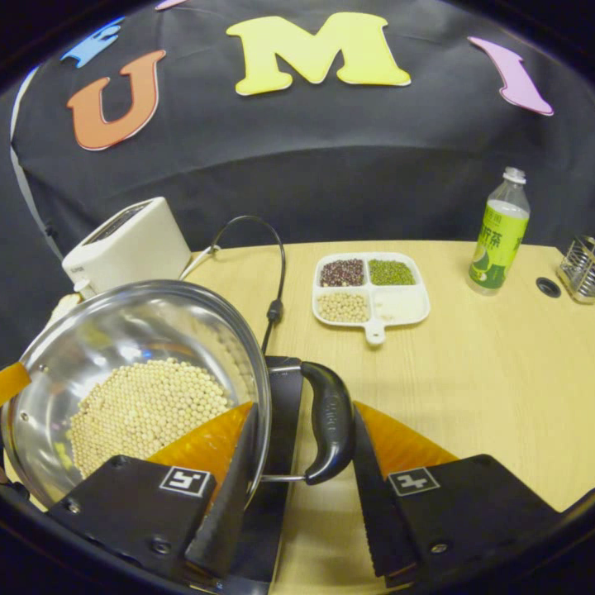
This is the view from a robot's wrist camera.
Relative to the divided snack tray at pixel (397,302), how far left/right, up/down and forward/back is the green bottle at pixel (507,211), using the camera's directions? [centimeters] Positive means left and down and forward.
[-13.4, -13.1, -9.9]
In this gripper camera view, is the divided snack tray at pixel (397,302) too wide to fit between fingers that open to 20 centimetres? Yes or no?
no
